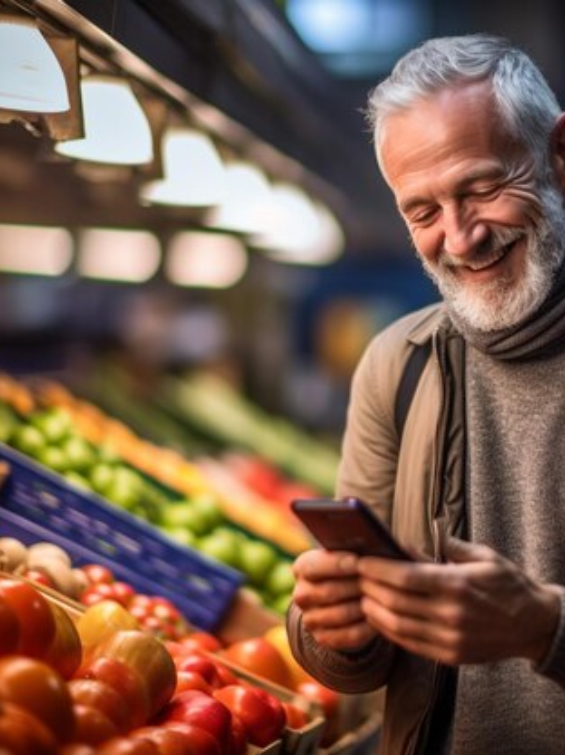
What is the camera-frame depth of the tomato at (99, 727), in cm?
203.3
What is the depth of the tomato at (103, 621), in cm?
272.9
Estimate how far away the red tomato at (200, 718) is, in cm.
240.8
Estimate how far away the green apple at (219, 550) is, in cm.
420.7
